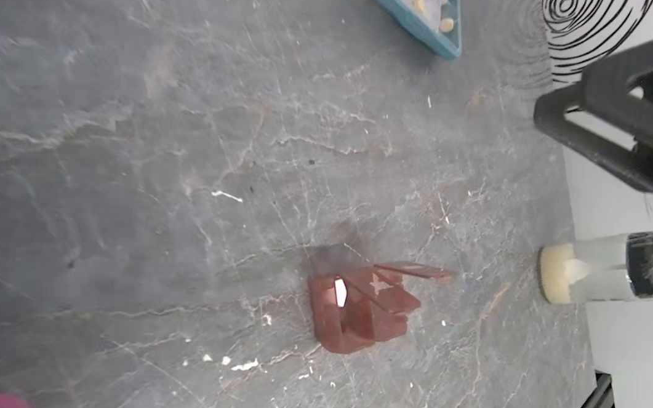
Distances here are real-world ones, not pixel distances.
1. Now find how far the spot at (x=216, y=93) is from the spot at (x=630, y=253). Tell me briefly.
The distance is about 39.4 centimetres.
2. is the spot at (x=216, y=93) nearer to camera compared to the spot at (x=576, y=294)
Yes or no?
Yes.
3. How far is the spot at (x=617, y=404) from where the picture was taken? Tell me briefly.
Roughly 53.4 centimetres.
4. Is the spot at (x=75, y=297) set back farther from the camera than the spot at (x=630, y=253)? Yes or no?
No.
5. Is the spot at (x=148, y=225) or is the spot at (x=288, y=170) the farther one from the camera? Tell me briefly.
Probably the spot at (x=288, y=170).
